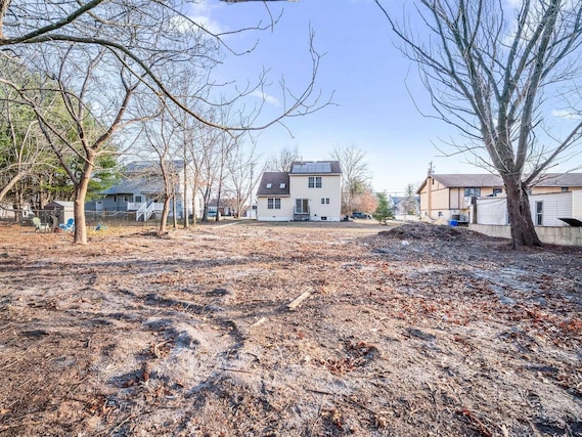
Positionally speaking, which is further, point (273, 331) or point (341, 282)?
point (341, 282)

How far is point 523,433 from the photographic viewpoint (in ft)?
5.21

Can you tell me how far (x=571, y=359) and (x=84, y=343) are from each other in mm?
4154

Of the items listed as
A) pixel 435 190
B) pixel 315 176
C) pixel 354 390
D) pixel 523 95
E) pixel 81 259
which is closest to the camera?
pixel 354 390

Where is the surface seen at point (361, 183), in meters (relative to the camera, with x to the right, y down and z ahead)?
(9.73, -4.80, 39.19)

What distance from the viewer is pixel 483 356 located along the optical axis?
2408 millimetres

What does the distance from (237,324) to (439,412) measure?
194 cm

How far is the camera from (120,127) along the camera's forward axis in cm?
900

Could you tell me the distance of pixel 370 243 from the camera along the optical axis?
11080mm

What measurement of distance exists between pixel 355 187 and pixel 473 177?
13479 millimetres

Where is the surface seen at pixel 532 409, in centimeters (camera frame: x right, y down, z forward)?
(149, 118, 177)

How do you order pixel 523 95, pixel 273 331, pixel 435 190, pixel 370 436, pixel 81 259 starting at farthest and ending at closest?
pixel 435 190 → pixel 523 95 → pixel 81 259 → pixel 273 331 → pixel 370 436

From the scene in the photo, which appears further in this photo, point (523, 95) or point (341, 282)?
point (523, 95)

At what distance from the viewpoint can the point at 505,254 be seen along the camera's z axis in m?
8.40

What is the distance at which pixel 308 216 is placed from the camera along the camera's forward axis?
1113 inches

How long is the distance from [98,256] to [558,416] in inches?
330

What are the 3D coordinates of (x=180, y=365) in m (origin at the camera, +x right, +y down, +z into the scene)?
(-0.85, 1.14, 2.17)

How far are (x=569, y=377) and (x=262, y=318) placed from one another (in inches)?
103

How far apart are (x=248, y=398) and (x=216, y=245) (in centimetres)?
827

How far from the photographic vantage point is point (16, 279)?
15.4 ft

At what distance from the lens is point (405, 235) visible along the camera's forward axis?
43.6 feet

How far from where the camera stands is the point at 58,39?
2.15 meters

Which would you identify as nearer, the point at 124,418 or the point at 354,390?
the point at 124,418
